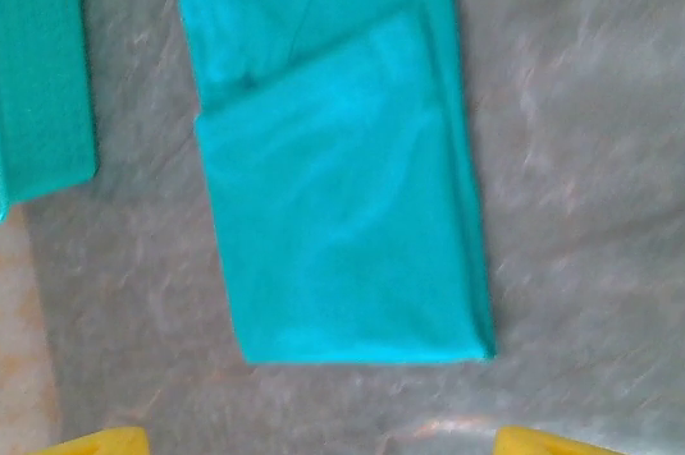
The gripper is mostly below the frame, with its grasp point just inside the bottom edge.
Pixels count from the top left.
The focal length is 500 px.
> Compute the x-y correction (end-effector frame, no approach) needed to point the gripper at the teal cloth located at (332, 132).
0.007 m to the right; 0.011 m up.
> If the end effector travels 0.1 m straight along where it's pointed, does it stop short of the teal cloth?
Yes.
